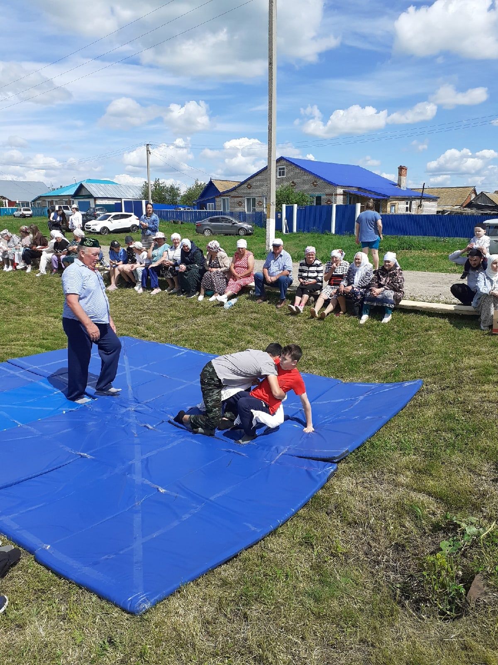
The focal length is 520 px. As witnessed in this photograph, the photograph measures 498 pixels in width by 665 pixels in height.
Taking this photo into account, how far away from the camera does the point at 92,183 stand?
176 ft

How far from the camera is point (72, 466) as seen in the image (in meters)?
4.40

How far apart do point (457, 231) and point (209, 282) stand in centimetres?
1634

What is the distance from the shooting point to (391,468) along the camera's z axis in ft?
14.2

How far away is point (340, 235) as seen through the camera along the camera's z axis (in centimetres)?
2492

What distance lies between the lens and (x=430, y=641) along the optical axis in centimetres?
268

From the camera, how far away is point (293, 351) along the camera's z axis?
469cm

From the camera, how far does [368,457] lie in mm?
4496

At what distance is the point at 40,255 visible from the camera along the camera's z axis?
49.5ft

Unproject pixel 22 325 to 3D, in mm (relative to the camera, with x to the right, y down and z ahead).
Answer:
(-4335, -131, 9875)

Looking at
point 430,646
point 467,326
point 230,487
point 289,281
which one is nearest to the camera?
point 430,646

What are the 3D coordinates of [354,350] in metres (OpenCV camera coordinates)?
(1.56, 0.26, 7.63)

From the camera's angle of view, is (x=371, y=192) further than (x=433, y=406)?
Yes

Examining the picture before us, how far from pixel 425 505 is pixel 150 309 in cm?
774

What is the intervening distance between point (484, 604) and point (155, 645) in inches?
71.0

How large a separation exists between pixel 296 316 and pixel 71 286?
4450 millimetres

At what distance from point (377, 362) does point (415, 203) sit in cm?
3270

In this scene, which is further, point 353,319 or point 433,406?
point 353,319

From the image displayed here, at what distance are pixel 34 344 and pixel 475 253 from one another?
23.2 ft

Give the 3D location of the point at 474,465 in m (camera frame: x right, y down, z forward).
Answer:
(1.85, 1.10, 4.25)

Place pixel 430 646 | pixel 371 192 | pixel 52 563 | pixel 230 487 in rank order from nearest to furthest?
1. pixel 430 646
2. pixel 52 563
3. pixel 230 487
4. pixel 371 192

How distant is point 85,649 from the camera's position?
103 inches
